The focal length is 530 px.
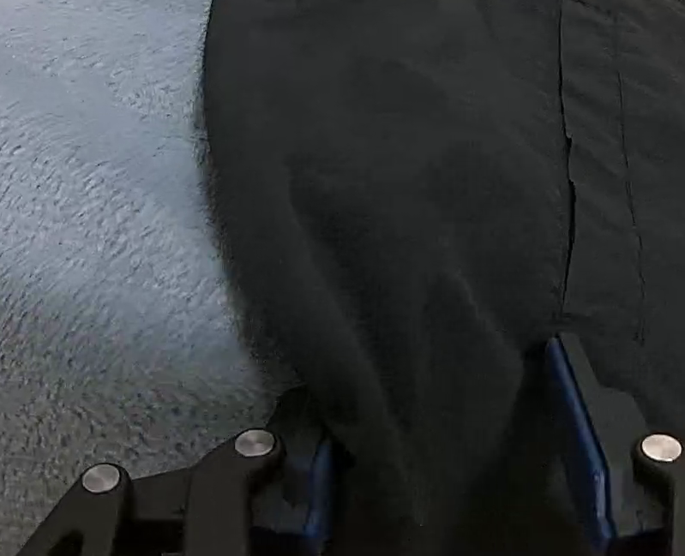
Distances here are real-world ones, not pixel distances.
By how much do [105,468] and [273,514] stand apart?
0.091 ft

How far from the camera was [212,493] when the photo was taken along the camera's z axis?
0.071 metres

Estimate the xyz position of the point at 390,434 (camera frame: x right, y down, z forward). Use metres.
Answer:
(0.008, 0.030, 0.097)

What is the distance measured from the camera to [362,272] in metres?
0.111

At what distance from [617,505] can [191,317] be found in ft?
0.292

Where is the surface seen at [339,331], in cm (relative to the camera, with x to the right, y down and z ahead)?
(-0.1, 1.0, 10.4)

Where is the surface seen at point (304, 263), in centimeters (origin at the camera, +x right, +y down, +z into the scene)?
(-0.8, -0.3, 11.0)

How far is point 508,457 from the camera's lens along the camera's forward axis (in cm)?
10.2

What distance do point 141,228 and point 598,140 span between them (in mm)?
128

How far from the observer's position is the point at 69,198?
110 mm

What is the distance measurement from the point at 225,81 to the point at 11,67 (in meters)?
0.063

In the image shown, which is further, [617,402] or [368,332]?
[368,332]

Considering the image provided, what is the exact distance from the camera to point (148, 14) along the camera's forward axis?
0.131 metres

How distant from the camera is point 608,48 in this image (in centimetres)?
16.4

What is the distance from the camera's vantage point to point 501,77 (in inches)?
5.68

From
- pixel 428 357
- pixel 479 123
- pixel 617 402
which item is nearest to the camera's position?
pixel 617 402

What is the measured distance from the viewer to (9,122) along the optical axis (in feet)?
0.360

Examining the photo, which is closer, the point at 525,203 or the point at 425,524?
the point at 425,524

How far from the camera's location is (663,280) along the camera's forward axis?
0.397 ft

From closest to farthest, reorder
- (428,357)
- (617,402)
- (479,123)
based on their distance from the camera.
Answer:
1. (617,402)
2. (428,357)
3. (479,123)

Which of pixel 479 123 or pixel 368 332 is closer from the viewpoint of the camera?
pixel 368 332

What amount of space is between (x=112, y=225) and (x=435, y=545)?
96 millimetres

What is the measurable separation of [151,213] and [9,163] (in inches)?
1.56
